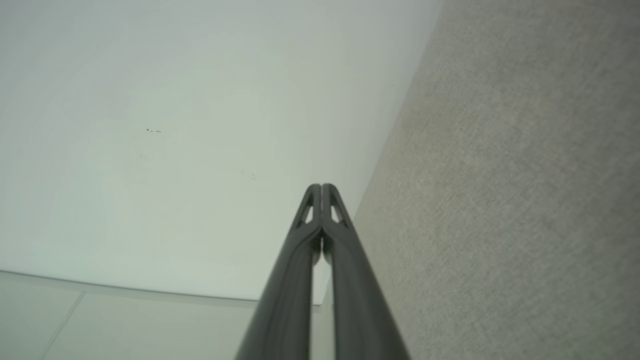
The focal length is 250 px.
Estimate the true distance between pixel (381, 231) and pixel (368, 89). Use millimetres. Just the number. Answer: 335
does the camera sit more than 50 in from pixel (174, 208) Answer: Nope
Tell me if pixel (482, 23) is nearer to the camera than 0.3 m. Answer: Yep
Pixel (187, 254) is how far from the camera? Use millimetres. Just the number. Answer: 806
